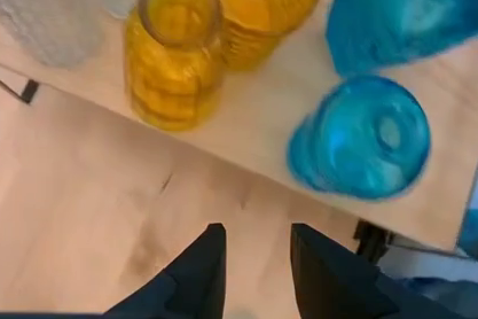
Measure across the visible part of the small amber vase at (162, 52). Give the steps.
Physical size ≈ 5.1 cm
Edges: (125, 52), (220, 52)
Size in pixels = 220 - 125 = 95 px
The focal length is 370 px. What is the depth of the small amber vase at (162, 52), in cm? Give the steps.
Depth = focal length × physical size / size in pixels = 370 × 5.1 / 95 = 19.9 cm
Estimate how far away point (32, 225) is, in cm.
37.8
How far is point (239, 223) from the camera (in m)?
0.413
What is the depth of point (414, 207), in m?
0.290
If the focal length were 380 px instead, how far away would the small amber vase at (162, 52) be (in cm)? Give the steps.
Depth = focal length × physical size / size in pixels = 380 × 5.1 / 95 = 20.4 cm
